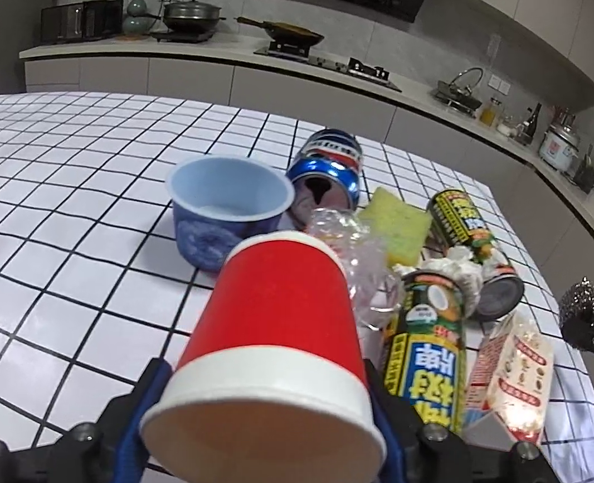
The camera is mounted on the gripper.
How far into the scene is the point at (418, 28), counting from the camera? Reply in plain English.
Estimated at 168.7 centimetres.
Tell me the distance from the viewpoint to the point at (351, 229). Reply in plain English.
Looks like 21.2 centimetres.
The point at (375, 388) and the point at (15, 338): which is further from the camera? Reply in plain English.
That would be the point at (15, 338).
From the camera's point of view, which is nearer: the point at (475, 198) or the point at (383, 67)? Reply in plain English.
The point at (475, 198) is closest.
